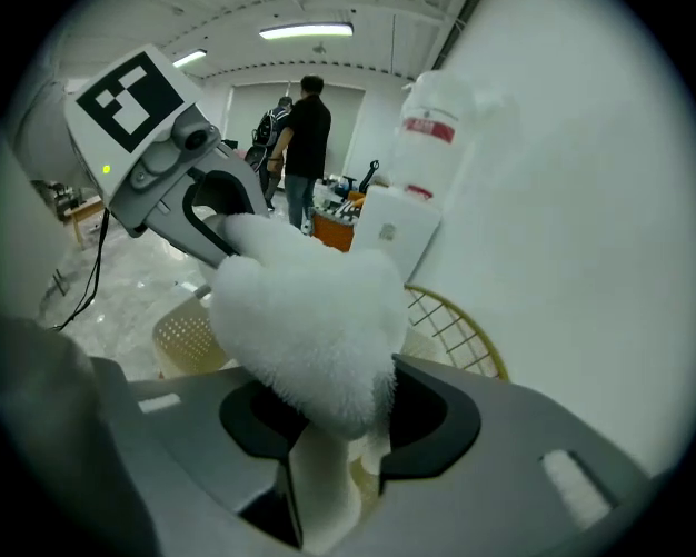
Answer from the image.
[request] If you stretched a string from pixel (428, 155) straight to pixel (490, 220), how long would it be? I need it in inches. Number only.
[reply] 13.0
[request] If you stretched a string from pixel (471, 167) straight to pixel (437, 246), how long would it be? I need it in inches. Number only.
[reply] 11.1
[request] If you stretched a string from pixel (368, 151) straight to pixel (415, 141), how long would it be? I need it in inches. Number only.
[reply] 116.0
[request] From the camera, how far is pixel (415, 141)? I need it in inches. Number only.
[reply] 17.2
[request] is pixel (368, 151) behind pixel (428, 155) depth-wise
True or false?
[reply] true
